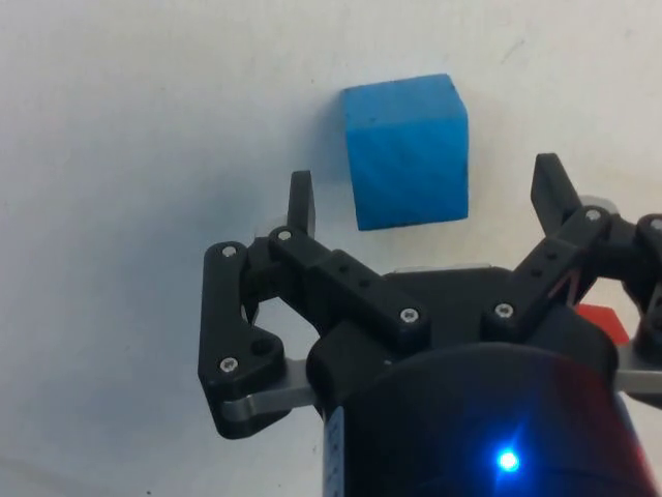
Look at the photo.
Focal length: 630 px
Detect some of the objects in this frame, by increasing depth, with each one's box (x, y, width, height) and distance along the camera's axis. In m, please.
- blue cube: [342, 75, 127, 155], 0.258 m
- red block: [576, 304, 53, 41], 0.364 m

